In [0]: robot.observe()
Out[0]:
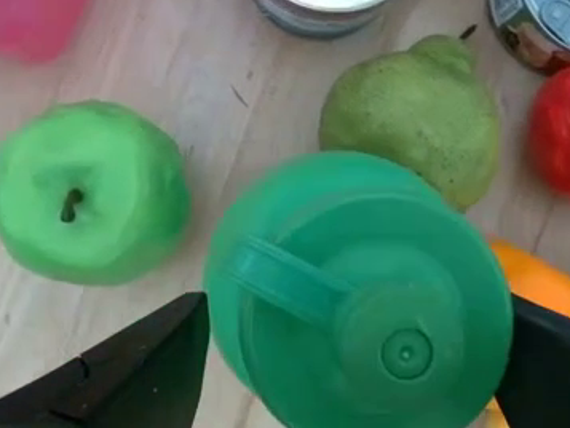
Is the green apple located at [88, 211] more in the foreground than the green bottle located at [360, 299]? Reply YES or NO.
NO
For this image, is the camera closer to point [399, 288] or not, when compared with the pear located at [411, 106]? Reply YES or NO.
YES
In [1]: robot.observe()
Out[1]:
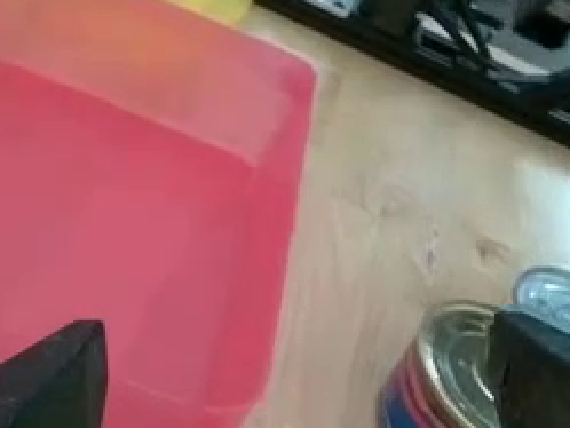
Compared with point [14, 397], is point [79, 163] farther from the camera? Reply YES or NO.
YES
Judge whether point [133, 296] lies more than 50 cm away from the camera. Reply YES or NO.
NO
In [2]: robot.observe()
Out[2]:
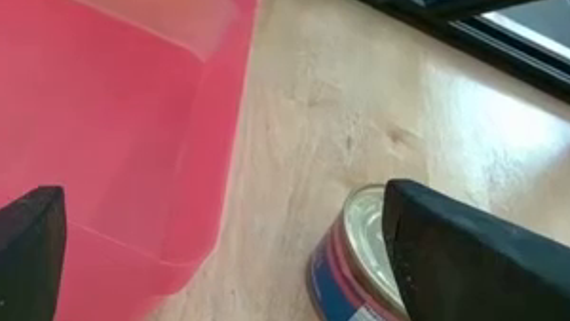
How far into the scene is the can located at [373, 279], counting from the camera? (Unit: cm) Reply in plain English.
Roughly 28.2 cm.
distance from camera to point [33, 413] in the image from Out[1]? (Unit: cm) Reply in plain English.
Looks like 7.6 cm.
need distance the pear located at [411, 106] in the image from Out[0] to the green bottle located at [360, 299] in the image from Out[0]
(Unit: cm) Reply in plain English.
13.6 cm
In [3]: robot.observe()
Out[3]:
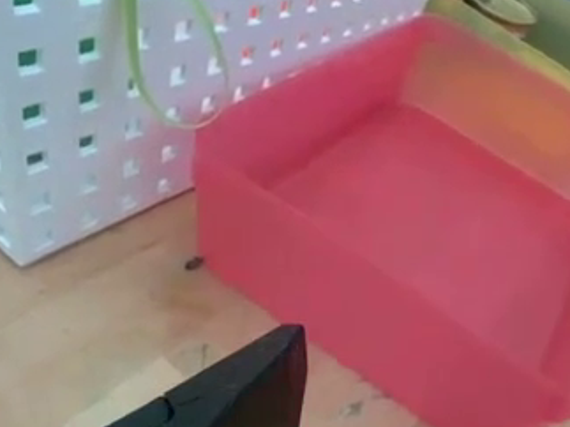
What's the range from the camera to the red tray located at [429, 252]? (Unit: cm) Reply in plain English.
It's 31.2 cm away.
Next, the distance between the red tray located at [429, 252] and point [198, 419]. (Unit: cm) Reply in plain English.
Somewhere around 25.8 cm.
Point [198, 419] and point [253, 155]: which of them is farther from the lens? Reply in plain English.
I think point [253, 155].
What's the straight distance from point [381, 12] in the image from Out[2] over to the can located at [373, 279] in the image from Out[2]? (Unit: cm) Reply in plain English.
Close to 41.5 cm.
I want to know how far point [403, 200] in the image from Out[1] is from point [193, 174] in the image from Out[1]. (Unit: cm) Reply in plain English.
Just about 14.0 cm.
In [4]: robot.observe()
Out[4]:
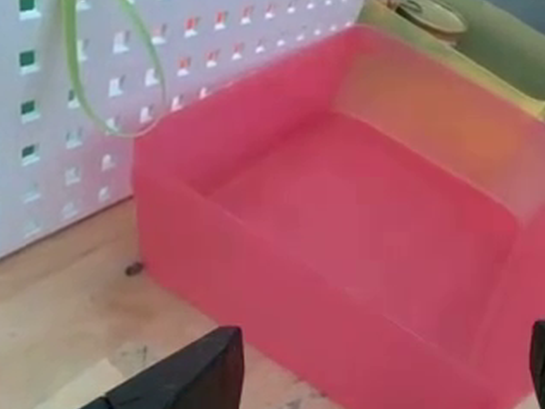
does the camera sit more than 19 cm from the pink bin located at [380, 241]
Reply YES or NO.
YES
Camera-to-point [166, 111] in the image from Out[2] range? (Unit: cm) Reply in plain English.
36.3 cm from the camera.
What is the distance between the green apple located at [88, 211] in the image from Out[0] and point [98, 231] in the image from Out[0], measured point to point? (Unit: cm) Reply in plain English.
Roughly 0.8 cm in a straight line.
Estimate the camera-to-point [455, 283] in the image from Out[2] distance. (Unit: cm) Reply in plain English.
Maybe 9.1 cm.
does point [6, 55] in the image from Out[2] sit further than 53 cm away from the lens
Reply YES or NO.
NO
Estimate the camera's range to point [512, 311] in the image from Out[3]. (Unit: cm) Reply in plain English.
It's 29.1 cm away.
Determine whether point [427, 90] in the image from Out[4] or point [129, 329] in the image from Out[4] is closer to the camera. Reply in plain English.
Point [129, 329] in the image from Out[4] is closest.
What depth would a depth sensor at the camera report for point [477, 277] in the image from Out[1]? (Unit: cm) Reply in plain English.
Estimated at 42.9 cm.
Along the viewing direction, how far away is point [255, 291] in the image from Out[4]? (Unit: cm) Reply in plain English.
About 22.4 cm from the camera.
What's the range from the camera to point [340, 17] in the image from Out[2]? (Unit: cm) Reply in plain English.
Depth: 58.3 cm.
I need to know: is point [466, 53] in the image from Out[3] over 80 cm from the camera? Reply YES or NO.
NO
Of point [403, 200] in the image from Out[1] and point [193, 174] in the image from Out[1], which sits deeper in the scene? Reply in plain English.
Point [403, 200] in the image from Out[1] is the more distant one.
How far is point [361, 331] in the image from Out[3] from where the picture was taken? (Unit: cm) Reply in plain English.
The depth is 22.3 cm.
